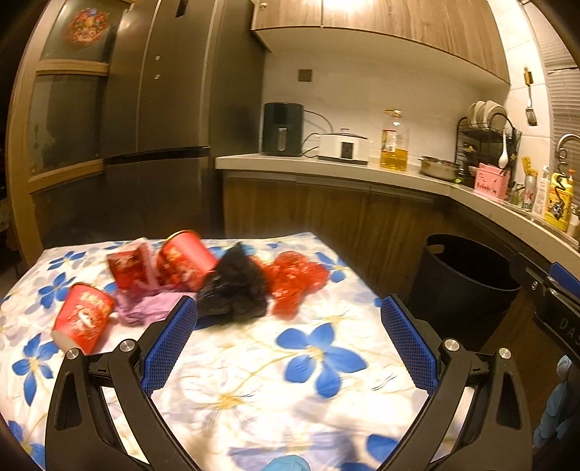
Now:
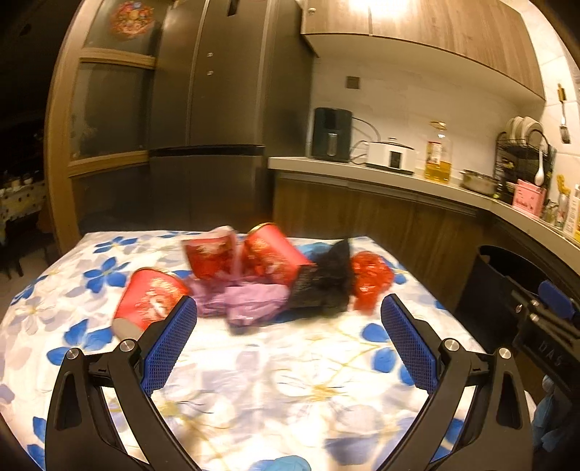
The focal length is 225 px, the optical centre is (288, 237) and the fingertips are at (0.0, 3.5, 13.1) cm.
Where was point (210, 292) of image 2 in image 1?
[132, 302]
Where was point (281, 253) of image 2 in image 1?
[193, 261]
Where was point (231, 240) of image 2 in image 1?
[141, 252]
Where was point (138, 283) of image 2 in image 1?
[72, 297]
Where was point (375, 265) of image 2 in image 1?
[296, 266]
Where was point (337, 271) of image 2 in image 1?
[239, 277]
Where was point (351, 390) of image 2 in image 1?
[258, 400]
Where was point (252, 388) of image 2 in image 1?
[162, 394]
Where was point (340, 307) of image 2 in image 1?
[253, 312]
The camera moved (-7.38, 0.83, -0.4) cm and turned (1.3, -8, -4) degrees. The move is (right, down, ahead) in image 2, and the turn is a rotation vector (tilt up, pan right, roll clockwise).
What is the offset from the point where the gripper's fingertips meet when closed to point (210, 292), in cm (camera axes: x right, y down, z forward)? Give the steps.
Same point in image 1: (132, 302)
Lens distortion: too large to triangulate
Depth ≈ 24.1 cm
Right of the camera ≈ -8.9 cm
Down from the camera ≈ 6.4 cm
Offset = (right, down, depth) - fingertips = (-8.9, 6.4, 24.1) - (0.0, 3.5, 13.1) = (-8.9, 2.9, 11.0) cm
Would the fingertips close on that exact spot? no
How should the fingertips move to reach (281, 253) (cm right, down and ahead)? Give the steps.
Same point in image 1: (193, 261)
Lens distortion: too large to triangulate
Depth ≈ 27.8 cm
Right of the camera = (x - centre x) · depth / focal length = (281 - 288) · 27.8 / 225 = -0.9 cm
Down from the camera = (y - centre y) · depth / focal length = (253 - 237) · 27.8 / 225 = 2.0 cm
Offset = (right, down, depth) - fingertips = (-0.9, 2.0, 27.8) - (0.0, 3.5, 13.1) = (-0.9, -1.5, 14.7) cm
Would the fingertips close on that exact spot? no
